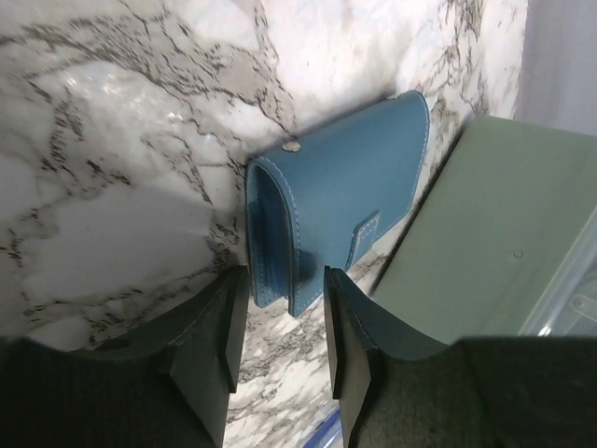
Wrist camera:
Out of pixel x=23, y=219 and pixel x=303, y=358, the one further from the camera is pixel x=303, y=358.
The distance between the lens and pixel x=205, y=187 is 0.116 meters.
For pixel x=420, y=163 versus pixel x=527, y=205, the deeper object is pixel x=527, y=205.
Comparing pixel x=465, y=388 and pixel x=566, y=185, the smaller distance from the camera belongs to pixel x=465, y=388.
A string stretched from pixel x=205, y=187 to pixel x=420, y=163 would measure 0.128 meters.
